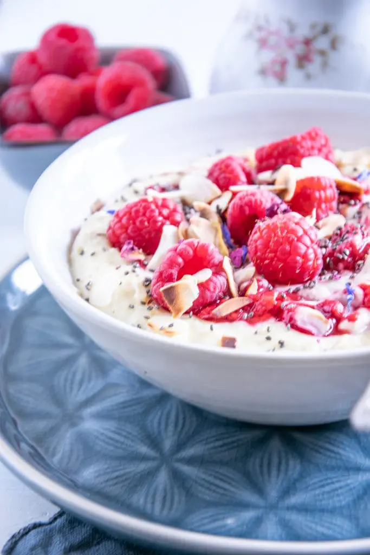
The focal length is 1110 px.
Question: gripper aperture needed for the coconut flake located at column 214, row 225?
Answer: The coconut flake located at column 214, row 225: about 0.009 metres.

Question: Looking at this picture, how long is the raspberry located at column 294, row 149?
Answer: 0.022 metres or so.

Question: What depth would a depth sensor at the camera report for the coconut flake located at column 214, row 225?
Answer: It's roughly 0.293 metres from the lens.

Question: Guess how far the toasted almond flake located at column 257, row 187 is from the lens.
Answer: I'd estimate 0.301 metres.

